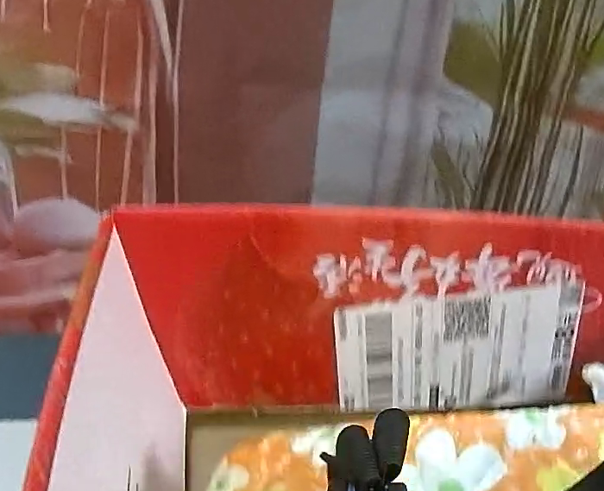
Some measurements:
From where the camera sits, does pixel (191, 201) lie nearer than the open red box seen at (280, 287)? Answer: No.
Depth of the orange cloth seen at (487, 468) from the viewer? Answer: Around 24.4 centimeters.
